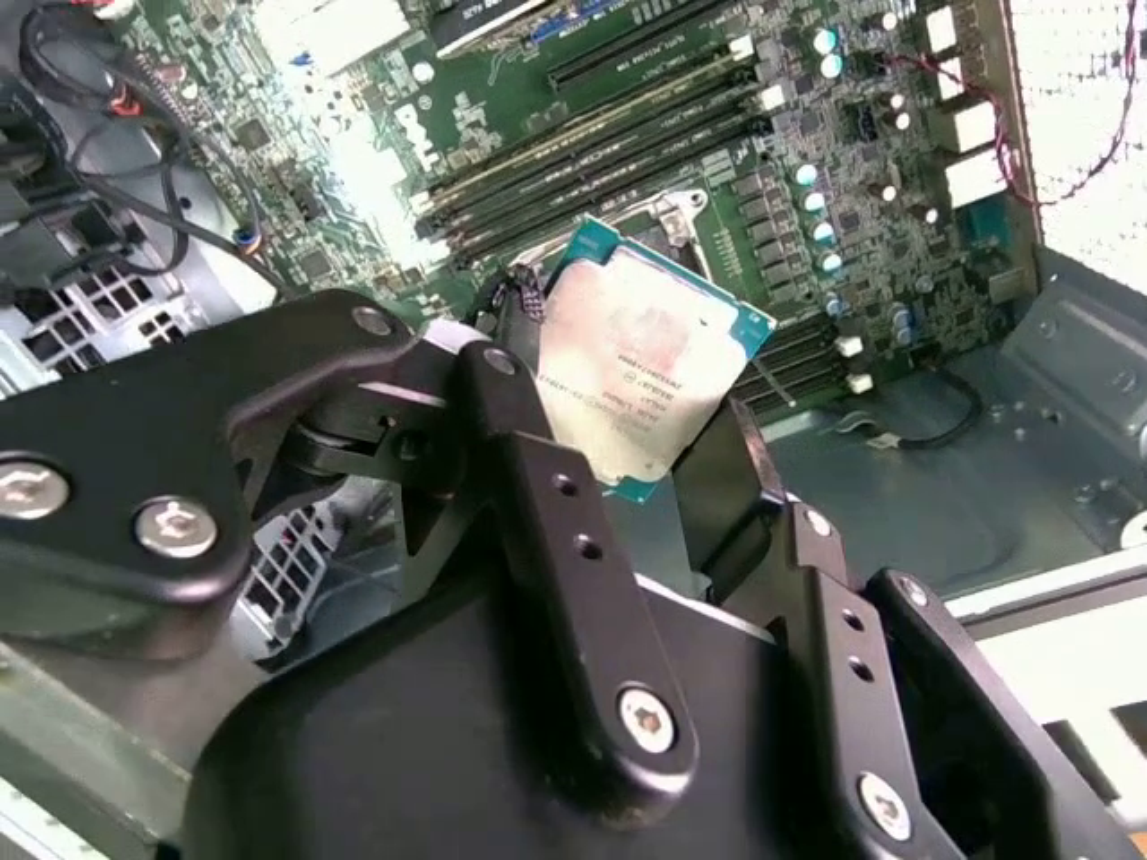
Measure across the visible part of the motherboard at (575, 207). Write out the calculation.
True span ~ 31.8 cm
Edges: (262, 207), (1000, 207)
Span in pixels = 1000 - 262 = 738 px
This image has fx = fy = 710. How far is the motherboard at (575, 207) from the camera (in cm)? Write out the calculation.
Depth = focal length * true span / span in pixels = 710 * 31.8 / 738 = 30.6 cm
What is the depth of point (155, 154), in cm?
30.8
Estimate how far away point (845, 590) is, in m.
0.103
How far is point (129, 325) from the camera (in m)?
0.322
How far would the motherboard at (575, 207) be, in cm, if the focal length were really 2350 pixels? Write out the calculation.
Depth = focal length * true span / span in pixels = 2350 * 31.8 / 738 = 101.3 cm
